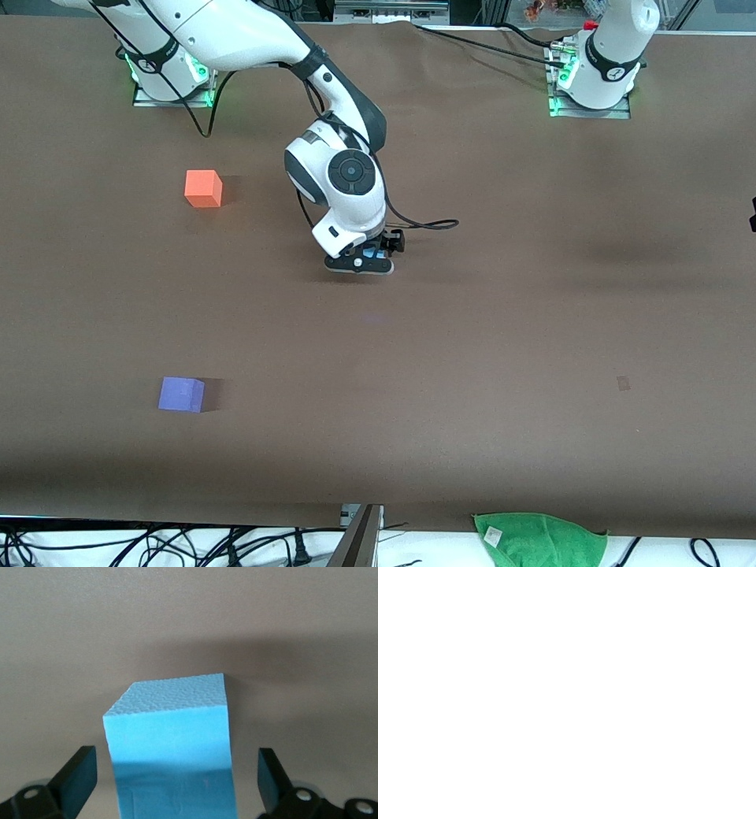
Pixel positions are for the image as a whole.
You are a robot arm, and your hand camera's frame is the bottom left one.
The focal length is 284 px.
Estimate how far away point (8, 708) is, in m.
0.195
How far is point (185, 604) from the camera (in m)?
0.178
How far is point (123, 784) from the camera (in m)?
0.129
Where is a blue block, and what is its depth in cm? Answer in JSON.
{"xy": [171, 768], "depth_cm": 12.7}
